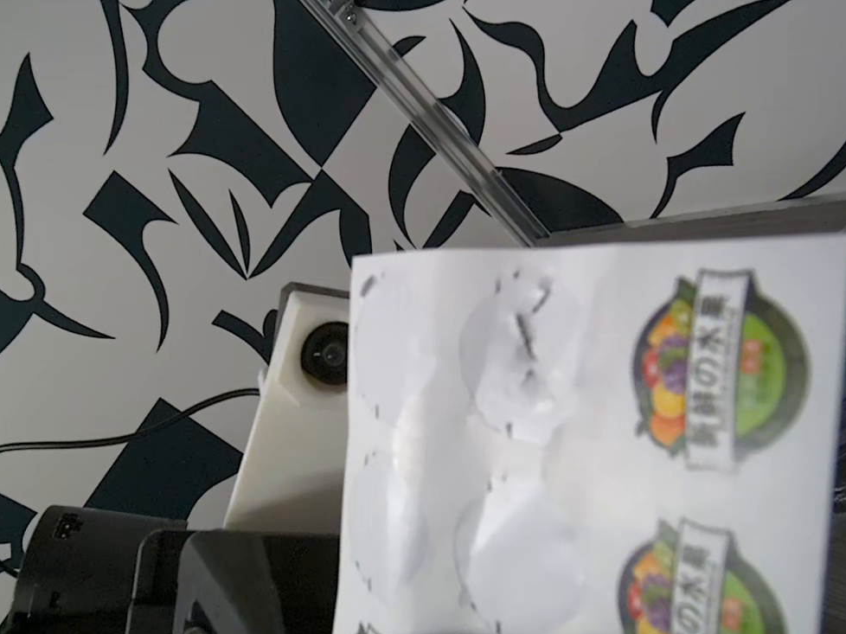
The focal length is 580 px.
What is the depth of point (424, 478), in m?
0.099
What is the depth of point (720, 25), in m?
0.463
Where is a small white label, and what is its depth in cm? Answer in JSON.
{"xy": [724, 290], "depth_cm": 7.1}
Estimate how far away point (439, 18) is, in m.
0.639
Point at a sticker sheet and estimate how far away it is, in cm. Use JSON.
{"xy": [586, 506], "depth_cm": 8.4}
